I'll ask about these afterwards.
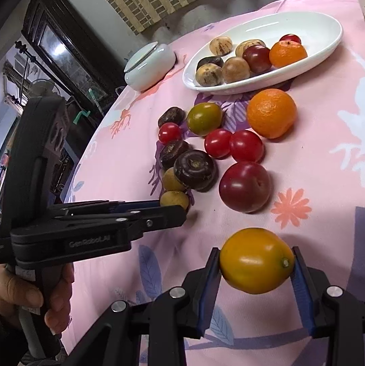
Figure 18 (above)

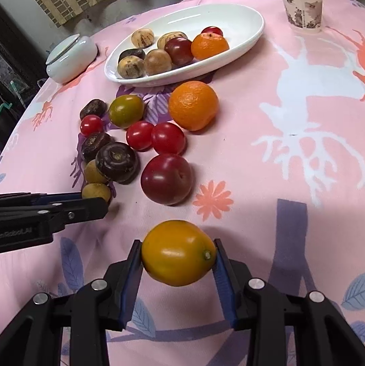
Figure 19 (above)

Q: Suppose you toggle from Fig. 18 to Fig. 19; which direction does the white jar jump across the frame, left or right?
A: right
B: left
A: B
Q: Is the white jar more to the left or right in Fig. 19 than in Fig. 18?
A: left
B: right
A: A
